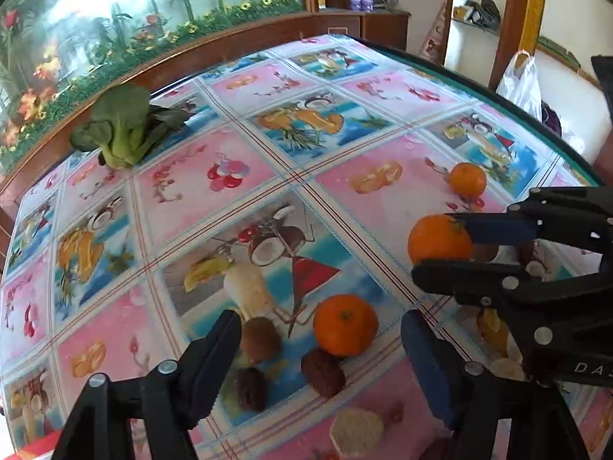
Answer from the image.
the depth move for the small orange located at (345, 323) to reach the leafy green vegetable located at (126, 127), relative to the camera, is farther
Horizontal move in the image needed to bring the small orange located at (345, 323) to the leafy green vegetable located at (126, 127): left.
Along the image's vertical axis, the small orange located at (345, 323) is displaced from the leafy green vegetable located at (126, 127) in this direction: down.
